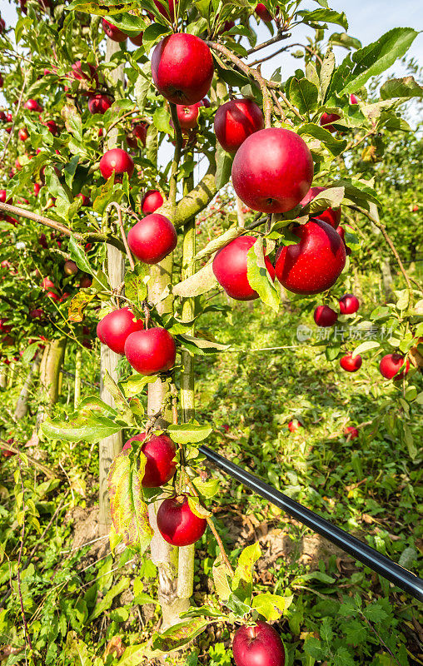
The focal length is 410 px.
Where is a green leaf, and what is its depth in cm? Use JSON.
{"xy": [129, 500], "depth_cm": 45.5}
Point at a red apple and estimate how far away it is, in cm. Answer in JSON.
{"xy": [272, 171], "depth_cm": 31.8}
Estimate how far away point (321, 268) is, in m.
0.370
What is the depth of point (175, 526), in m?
0.542
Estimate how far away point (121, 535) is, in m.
0.456
